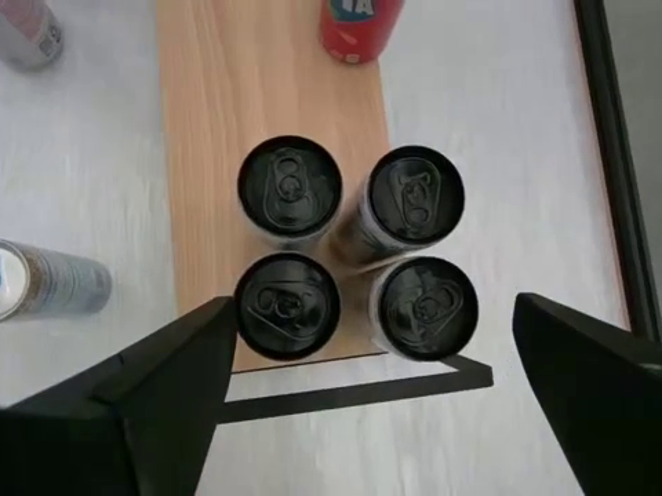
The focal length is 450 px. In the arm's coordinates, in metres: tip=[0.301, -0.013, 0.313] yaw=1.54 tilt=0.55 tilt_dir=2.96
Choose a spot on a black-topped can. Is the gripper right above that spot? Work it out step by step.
Black-topped can: at (286, 288)
Spot straight below the gripper: (332, 326)
Gap right in the image ≈ -0.023 m
Gap up in the image ≈ 0.019 m
Image right, in the arm's axes = (cos(yaw), sin(yaw)) = (cos(1.54), sin(1.54)) = (0.031, 1.000)
Image up, in the arm's axes = (-sin(yaw), cos(yaw)) = (-1.000, 0.031)
Move = gap right · image right + gap up · image up = -0.023 · (0.031, 1.000) + 0.019 · (-1.000, 0.031) = (-0.020, -0.022) m
Target = tip + move = (0.301, -0.013) + (-0.020, -0.022) = (0.281, -0.035) m
Distance to move = √((-0.020)² + (-0.022)²) = 0.030 m
Lined up (within 0.02 m)? 0.030 ≥ 0.02, so no
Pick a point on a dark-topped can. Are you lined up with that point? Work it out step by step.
Dark-topped can: at (406, 214)
Spot straight below the gripper: (332, 326)
Gap right in the image ≈ 0.039 m
Gap up in the image ≈ 0.059 m
Image right, in the arm's axes = (cos(yaw), sin(yaw)) = (cos(1.54), sin(1.54)) = (0.031, 1.000)
Image up, in the arm's axes = (-sin(yaw), cos(yaw)) = (-1.000, 0.031)
Move = gap right · image right + gap up · image up = 0.039 · (0.031, 1.000) + 0.059 · (-1.000, 0.031) = (-0.058, 0.041) m
Target = tip + move = (0.301, -0.013) + (-0.058, 0.041) = (0.243, 0.028) m
Distance to move = √((-0.058)² + 0.041²) = 0.071 m
Lined up (within 0.02 m)? 0.071 ≥ 0.02, so no
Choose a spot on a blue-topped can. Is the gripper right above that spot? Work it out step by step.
Blue-topped can: at (7, 280)
Spot straight below the gripper: (332, 326)
Gap right in the image ≈ -0.194 m
Gap up in the image ≈ 0.026 m
Image right, in the arm's axes = (cos(yaw), sin(yaw)) = (cos(1.54), sin(1.54)) = (0.031, 1.000)
Image up, in the arm's axes = (-sin(yaw), cos(yaw)) = (-1.000, 0.031)
Move = gap right · image right + gap up · image up = -0.194 · (0.031, 1.000) + 0.026 · (-1.000, 0.031) = (-0.032, -0.193) m
Target = tip + move = (0.301, -0.013) + (-0.032, -0.193) = (0.269, -0.206) m
Distance to move = √((-0.032)² + (-0.193)²) = 0.196 m
Lined up (within 0.02 m)? 0.196 ≥ 0.02, so no
